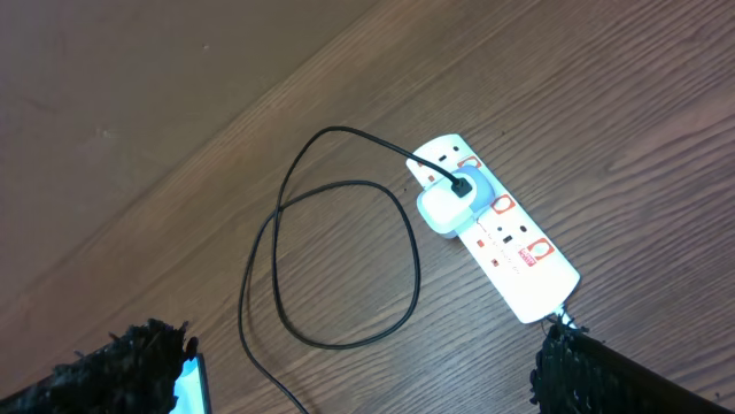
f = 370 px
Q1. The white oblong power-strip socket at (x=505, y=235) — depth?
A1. Roughly 13.7 in.

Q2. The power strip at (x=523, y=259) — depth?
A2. Roughly 13.2 in.

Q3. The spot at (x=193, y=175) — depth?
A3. Roughly 23.3 in.

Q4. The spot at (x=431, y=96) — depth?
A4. Roughly 17.9 in.

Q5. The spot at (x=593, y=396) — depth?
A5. Roughly 3.0 in.

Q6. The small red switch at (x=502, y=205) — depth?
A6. Roughly 14.2 in.

